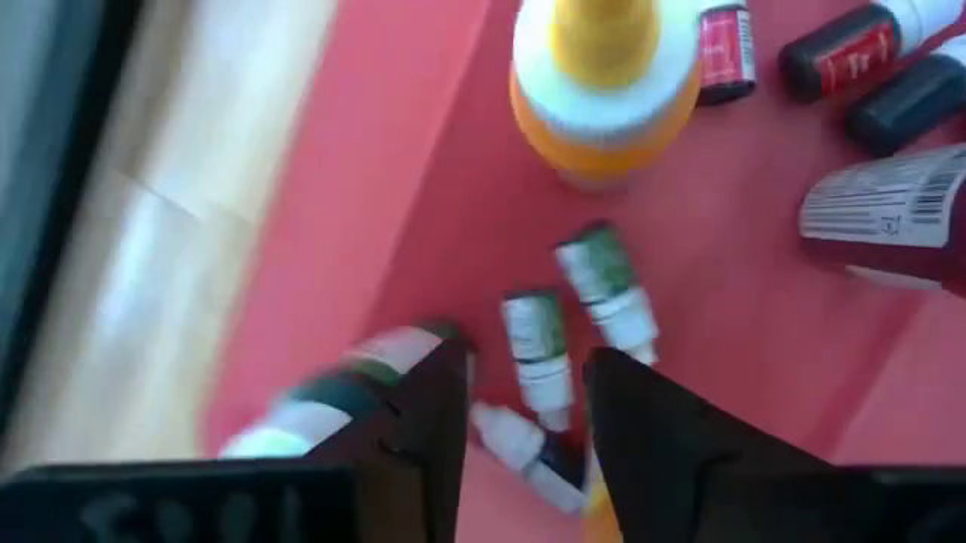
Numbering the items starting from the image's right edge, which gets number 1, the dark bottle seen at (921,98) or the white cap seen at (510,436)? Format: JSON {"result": "the dark bottle"}
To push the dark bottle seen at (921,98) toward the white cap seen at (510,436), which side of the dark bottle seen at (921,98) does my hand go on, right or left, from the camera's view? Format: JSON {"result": "right"}
